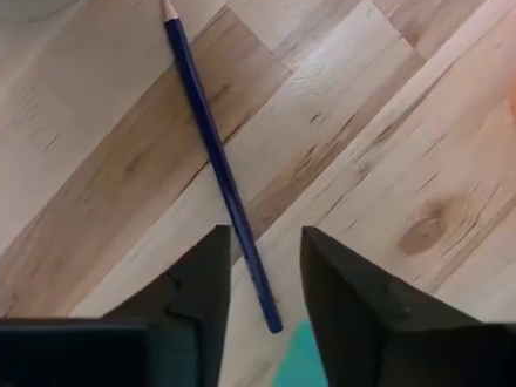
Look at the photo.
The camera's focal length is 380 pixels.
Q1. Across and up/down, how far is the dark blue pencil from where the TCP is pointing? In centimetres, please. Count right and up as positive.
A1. (-2, +1)

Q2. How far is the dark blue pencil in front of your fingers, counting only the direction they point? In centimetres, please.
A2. 8

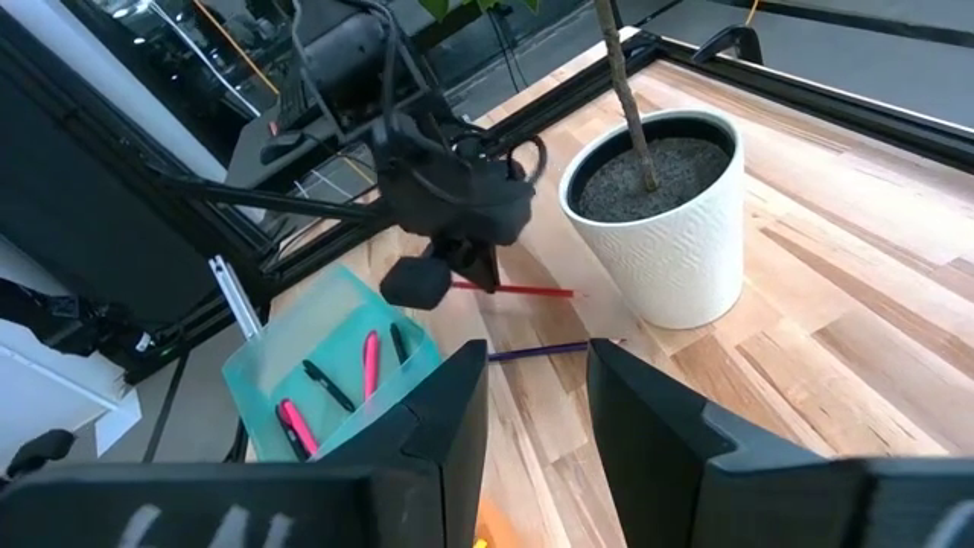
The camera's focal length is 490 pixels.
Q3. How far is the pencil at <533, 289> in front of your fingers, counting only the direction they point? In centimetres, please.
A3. 39

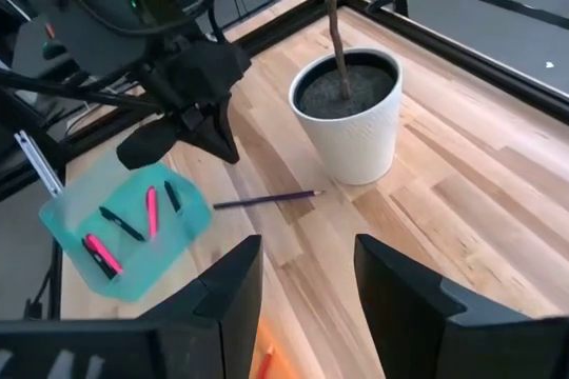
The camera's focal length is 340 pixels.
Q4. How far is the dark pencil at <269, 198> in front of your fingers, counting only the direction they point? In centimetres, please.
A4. 38

